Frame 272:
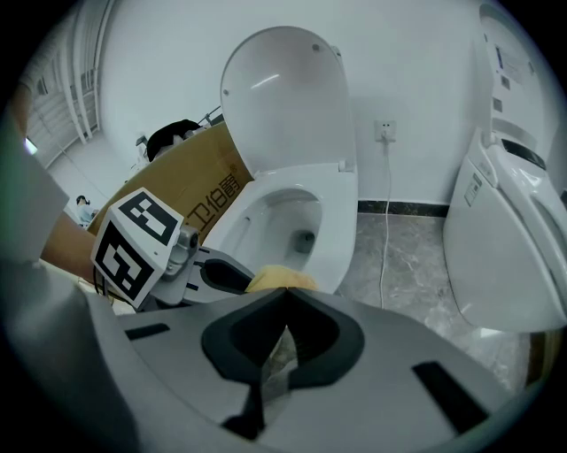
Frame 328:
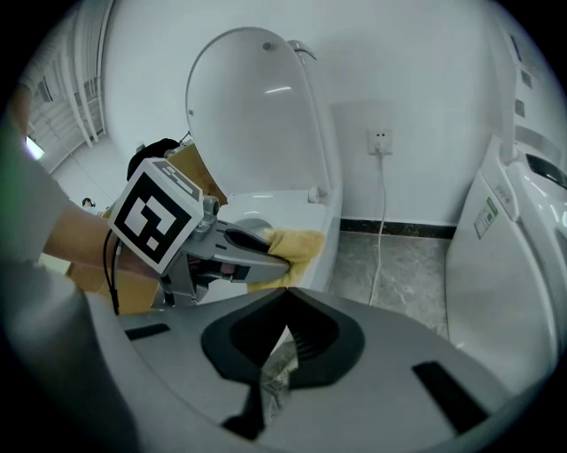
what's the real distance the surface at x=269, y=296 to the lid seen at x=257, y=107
30.1 centimeters

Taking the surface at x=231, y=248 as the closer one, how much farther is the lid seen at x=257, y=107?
7.0 centimeters

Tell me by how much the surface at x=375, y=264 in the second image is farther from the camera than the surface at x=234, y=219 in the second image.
15.6 centimeters

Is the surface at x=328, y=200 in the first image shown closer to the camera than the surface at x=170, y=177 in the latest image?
No

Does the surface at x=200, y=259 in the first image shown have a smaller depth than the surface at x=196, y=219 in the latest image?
No

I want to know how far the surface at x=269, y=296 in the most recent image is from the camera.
9.1 centimeters

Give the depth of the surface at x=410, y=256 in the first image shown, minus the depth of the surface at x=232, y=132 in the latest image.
21.4 centimeters

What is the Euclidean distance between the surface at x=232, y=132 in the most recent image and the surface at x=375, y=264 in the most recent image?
70.5 centimeters

